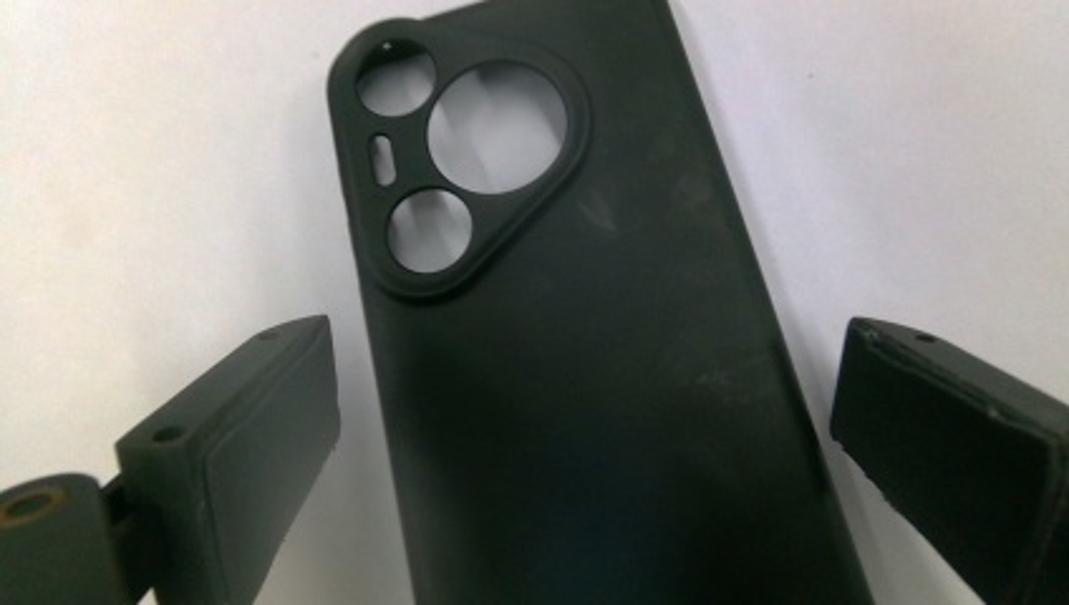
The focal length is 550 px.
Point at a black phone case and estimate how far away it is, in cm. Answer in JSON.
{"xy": [611, 472], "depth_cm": 8.7}
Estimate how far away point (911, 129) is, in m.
0.110
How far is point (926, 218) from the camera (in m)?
0.107
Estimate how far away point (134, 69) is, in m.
0.141
